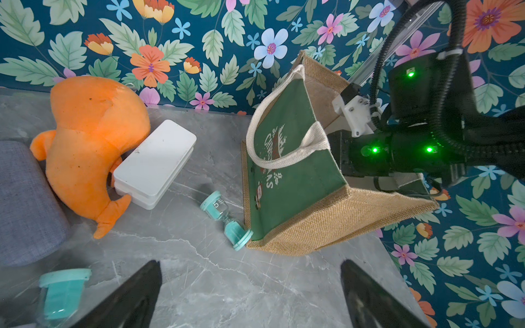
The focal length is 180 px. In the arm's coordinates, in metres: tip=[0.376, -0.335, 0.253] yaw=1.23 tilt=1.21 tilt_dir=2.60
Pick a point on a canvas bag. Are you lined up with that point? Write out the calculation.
Canvas bag: pixel (327, 216)
Going straight down, the gripper lands at: (176, 306)
Offset right in the picture: about 0.151 m
Offset up in the picture: about 0.089 m
Picture right, in the arm's axes = (cos(yaw), sin(yaw)) = (cos(1.23), sin(1.23)) = (0.334, 0.942)
Picture up, in the arm's axes = (-sin(yaw), cos(yaw)) = (-0.942, 0.334)
Move = offset right * picture right + offset up * picture up = 0.151 * (0.334, 0.942) + 0.089 * (-0.942, 0.334) = (-0.033, 0.172) m
Goal = tip + move = (0.376, -0.335) + (-0.033, 0.172) = (0.343, -0.163) m
Length of the move = sqrt((-0.033)^2 + 0.172^2) = 0.175 m
Lined up (within 0.02 m)? 0.175 >= 0.02, so no
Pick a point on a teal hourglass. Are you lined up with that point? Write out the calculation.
Teal hourglass: pixel (225, 220)
Going straight down, the gripper lands at: (176, 306)
Offset right in the picture: about 0.052 m
Offset up in the picture: about 0.119 m
Picture right, in the arm's axes = (cos(yaw), sin(yaw)) = (cos(1.23), sin(1.23)) = (0.334, 0.942)
Picture up, in the arm's axes = (-sin(yaw), cos(yaw)) = (-0.942, 0.334)
Move = offset right * picture right + offset up * picture up = 0.052 * (0.334, 0.942) + 0.119 * (-0.942, 0.334) = (-0.095, 0.089) m
Goal = tip + move = (0.376, -0.335) + (-0.095, 0.089) = (0.281, -0.246) m
Length of the move = sqrt((-0.095)^2 + 0.089^2) = 0.130 m
Lined up (within 0.02 m)? 0.130 >= 0.02, so no
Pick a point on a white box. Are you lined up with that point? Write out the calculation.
White box: pixel (154, 162)
Going straight down, the gripper lands at: (176, 306)
Offset right in the picture: about -0.086 m
Offset up in the picture: about 0.169 m
Picture right, in the arm's axes = (cos(yaw), sin(yaw)) = (cos(1.23), sin(1.23)) = (0.334, 0.942)
Picture up, in the arm's axes = (-sin(yaw), cos(yaw)) = (-0.942, 0.334)
Move = offset right * picture right + offset up * picture up = -0.086 * (0.334, 0.942) + 0.169 * (-0.942, 0.334) = (-0.188, -0.025) m
Goal = tip + move = (0.376, -0.335) + (-0.188, -0.025) = (0.188, -0.360) m
Length of the move = sqrt((-0.188)^2 + (-0.025)^2) = 0.190 m
Lined up (within 0.02 m)? 0.190 >= 0.02, so no
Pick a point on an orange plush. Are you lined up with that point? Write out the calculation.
Orange plush: pixel (91, 136)
Going straight down, the gripper lands at: (176, 306)
Offset right in the picture: about -0.170 m
Offset up in the picture: about 0.170 m
Picture right, in the arm's axes = (cos(yaw), sin(yaw)) = (cos(1.23), sin(1.23)) = (0.334, 0.942)
Picture up, in the arm's axes = (-sin(yaw), cos(yaw)) = (-0.942, 0.334)
Move = offset right * picture right + offset up * picture up = -0.170 * (0.334, 0.942) + 0.170 * (-0.942, 0.334) = (-0.217, -0.103) m
Goal = tip + move = (0.376, -0.335) + (-0.217, -0.103) = (0.159, -0.438) m
Length of the move = sqrt((-0.217)^2 + (-0.103)^2) = 0.240 m
Lined up (within 0.02 m)? 0.240 >= 0.02, so no
